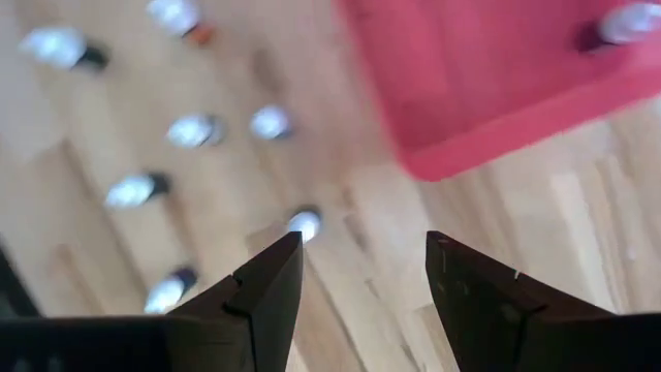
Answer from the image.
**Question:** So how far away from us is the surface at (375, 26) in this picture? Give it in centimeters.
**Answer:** Roughly 22.1 centimeters from the viewpoint.

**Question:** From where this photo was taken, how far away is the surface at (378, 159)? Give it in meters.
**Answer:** 0.234 meters or so.

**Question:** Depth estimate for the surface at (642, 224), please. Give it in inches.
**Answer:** Maybe 9.0 inches.

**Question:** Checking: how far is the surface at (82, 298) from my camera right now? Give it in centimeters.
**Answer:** Roughly 26.4 centimeters from the viewpoint.

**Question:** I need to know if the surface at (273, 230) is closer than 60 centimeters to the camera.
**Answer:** yes

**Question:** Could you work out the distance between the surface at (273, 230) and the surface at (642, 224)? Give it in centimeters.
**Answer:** 25.9 centimeters

